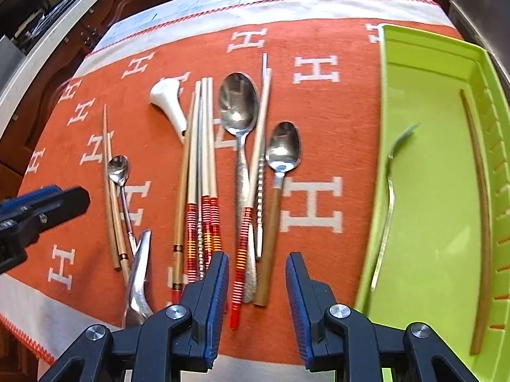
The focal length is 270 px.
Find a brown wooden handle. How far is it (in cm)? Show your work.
Pixel: (271, 221)
Edge pixels: (260, 305), (276, 188)
Size in the image = √((276 - 260)² + (305 - 188)²) = 118 px
Physical size ≈ 8.8 cm
Depth = focal length × physical size / size in the image = 270 × 8.8 / 118 = 20.1 cm
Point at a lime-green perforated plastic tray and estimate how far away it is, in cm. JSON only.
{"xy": [431, 267], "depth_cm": 15.9}
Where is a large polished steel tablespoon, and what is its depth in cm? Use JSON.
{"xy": [238, 100], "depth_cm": 23.8}
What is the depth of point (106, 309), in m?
0.207
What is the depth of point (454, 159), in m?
0.182
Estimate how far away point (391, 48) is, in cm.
22.1
